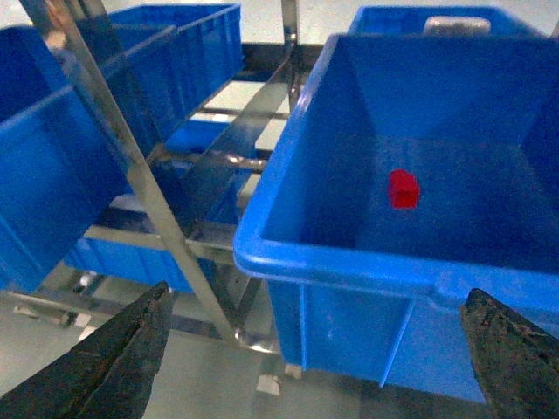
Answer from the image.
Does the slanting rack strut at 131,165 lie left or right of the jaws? left
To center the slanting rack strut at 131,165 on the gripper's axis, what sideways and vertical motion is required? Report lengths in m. left: 0.173 m and down: 0.065 m
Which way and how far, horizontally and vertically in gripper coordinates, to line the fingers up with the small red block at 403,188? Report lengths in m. right: 0.145 m and down: 0.131 m
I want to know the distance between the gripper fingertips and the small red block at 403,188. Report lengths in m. about 0.398 m
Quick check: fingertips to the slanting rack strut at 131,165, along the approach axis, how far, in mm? about 261 mm
